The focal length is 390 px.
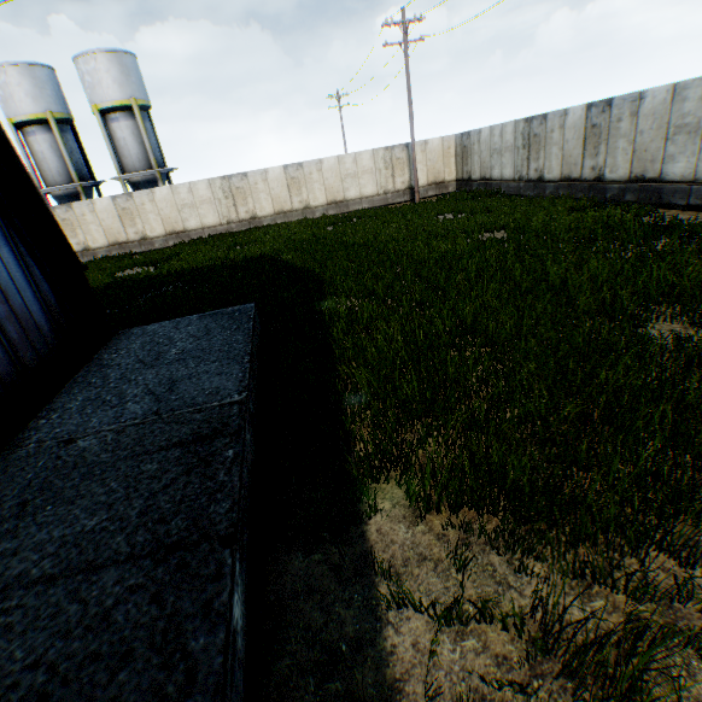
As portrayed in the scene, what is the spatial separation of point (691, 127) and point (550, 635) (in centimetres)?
1592

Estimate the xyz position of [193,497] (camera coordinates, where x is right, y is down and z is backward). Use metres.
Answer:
(-1.45, 1.34, -3.53)

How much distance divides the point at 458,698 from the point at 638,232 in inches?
485

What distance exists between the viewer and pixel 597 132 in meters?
15.5

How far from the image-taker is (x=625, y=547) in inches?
129

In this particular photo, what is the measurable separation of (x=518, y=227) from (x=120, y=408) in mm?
12740

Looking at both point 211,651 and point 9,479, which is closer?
point 211,651

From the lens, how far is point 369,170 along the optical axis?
2621cm

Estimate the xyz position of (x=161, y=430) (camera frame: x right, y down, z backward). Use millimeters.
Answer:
(-2301, 952, -4612)

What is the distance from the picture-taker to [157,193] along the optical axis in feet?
79.3

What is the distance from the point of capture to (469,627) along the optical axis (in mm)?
2899

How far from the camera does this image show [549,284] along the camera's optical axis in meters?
8.11

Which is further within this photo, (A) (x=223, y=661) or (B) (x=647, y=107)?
(B) (x=647, y=107)

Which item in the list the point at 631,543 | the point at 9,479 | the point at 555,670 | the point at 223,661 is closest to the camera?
the point at 223,661

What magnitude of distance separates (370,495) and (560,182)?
19.3 m

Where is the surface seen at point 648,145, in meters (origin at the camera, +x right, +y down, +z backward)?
(10.32, -7.16, -13.64)

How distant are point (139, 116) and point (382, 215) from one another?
2025 centimetres

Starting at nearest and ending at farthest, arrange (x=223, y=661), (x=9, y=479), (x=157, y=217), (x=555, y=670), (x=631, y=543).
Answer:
1. (x=223, y=661)
2. (x=555, y=670)
3. (x=631, y=543)
4. (x=9, y=479)
5. (x=157, y=217)

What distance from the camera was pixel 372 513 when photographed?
12.9 ft

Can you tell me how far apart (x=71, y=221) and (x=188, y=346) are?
23.9m

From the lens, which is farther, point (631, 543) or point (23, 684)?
point (631, 543)

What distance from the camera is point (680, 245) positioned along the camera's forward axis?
866cm

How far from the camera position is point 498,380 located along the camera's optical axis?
532 centimetres
